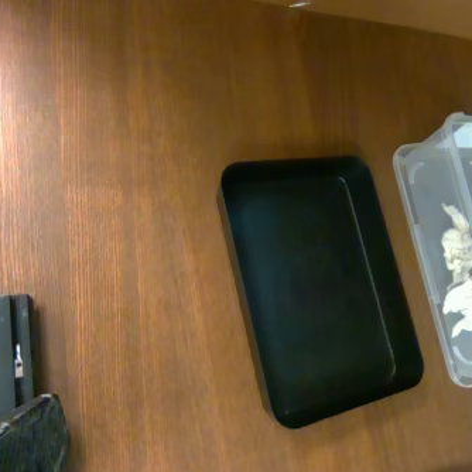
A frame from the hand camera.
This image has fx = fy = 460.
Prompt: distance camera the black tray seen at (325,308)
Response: ~51.3 centimetres.

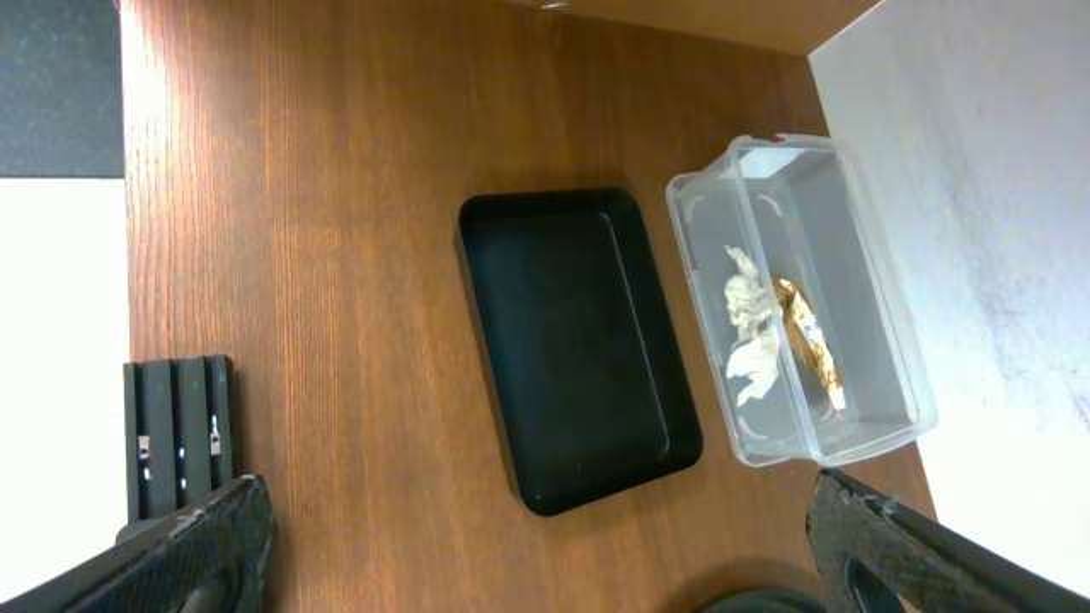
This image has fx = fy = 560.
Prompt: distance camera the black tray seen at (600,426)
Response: ~50.6 centimetres.

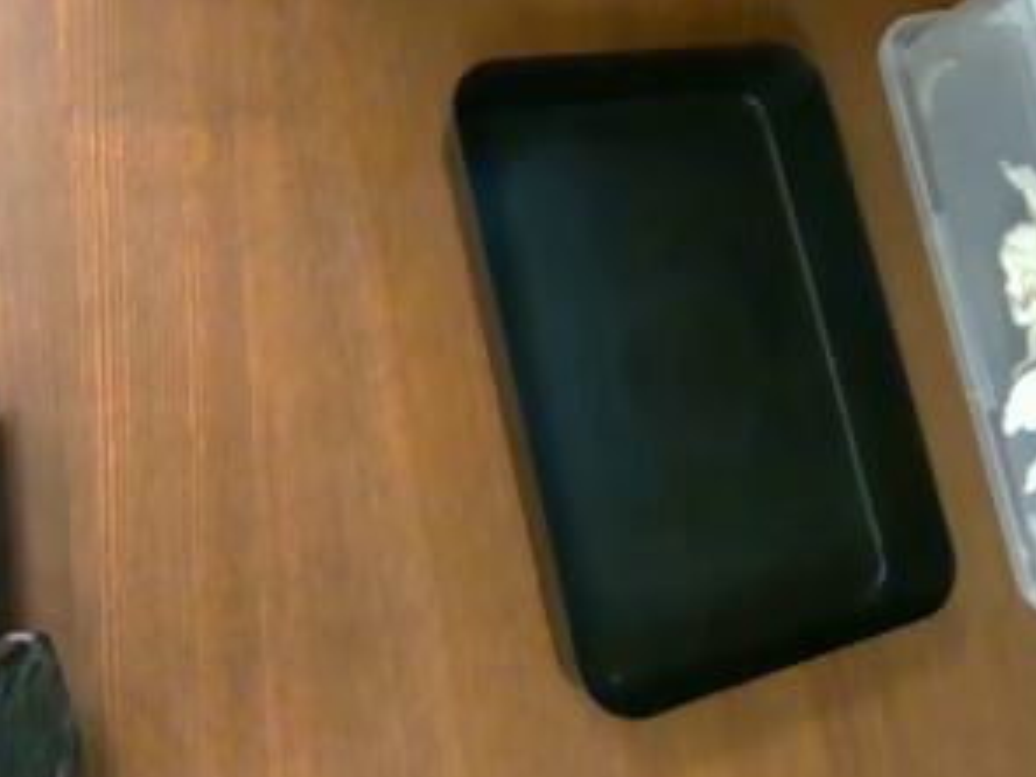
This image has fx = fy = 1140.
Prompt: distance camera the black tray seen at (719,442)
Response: ~51.1 centimetres.

